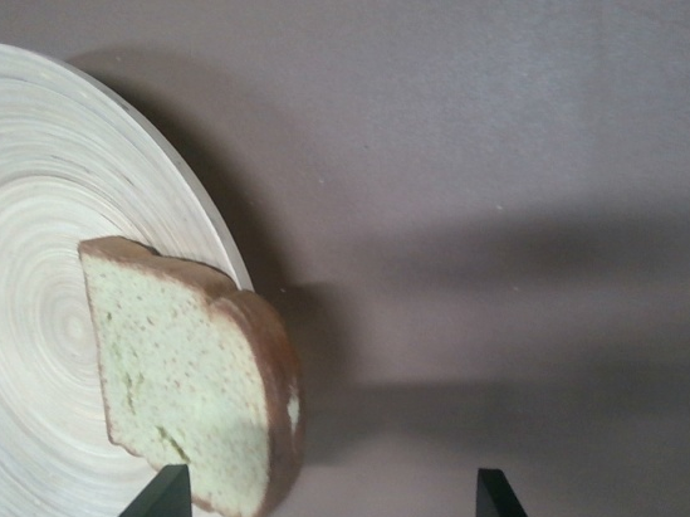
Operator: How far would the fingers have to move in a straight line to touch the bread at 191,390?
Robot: Measured at the fingertips, my distance to the bread at 191,390 is 83 millimeters.
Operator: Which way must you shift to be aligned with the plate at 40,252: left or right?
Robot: To reach the plate at 40,252, the hand has to go left.
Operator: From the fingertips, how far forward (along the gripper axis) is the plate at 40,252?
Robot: The gripper's remaining advance to be level with the plate at 40,252 is 133 millimeters.
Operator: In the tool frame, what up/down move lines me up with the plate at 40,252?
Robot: The gripper's vertical error to the plate at 40,252, expressed in its own frame, is 76 millimeters up.
